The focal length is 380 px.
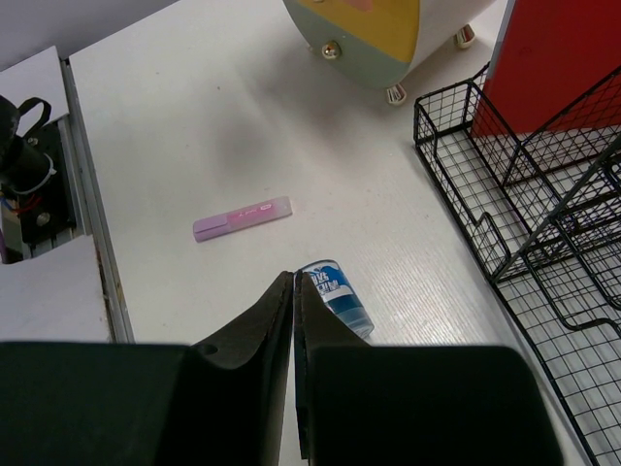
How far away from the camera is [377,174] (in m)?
0.440

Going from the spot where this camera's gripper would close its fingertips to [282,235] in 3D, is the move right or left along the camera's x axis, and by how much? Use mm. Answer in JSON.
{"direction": "left", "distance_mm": 25}

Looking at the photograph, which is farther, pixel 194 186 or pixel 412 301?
pixel 194 186

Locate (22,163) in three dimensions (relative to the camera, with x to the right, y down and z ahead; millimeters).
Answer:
(-369, -96, 482)

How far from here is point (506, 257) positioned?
0.308 meters

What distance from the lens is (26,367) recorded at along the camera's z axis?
33 millimetres

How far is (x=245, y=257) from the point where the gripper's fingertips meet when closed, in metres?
0.287

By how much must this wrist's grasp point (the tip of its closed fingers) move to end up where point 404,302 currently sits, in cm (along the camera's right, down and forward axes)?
(9.8, 4.6, 22.5)

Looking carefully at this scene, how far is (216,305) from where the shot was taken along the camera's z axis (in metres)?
0.411

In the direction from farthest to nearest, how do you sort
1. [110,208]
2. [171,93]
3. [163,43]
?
[163,43], [171,93], [110,208]

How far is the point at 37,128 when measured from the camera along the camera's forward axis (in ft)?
1.888

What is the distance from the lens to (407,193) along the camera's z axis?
42.3 centimetres

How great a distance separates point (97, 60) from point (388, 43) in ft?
1.732

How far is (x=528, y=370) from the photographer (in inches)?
1.32

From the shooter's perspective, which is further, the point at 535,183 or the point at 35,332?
the point at 35,332

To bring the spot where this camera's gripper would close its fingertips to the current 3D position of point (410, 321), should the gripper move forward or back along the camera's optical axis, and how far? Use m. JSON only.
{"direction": "forward", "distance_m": 0.216}

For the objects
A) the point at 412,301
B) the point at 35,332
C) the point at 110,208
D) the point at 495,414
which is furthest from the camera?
the point at 110,208

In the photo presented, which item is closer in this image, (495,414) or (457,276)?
(495,414)

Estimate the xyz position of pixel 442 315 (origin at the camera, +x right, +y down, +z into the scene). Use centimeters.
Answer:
(12.6, 7.3, 36.2)

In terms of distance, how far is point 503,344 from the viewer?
1.121 ft

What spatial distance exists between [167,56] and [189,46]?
40 mm

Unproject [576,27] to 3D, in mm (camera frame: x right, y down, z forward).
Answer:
(211, -168, 299)

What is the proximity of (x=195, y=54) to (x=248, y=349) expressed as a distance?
63.1 centimetres

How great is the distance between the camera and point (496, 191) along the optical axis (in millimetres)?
401

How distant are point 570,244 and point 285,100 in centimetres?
39.7

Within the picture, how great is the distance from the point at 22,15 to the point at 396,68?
64.3 centimetres

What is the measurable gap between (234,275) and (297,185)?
12.9 cm
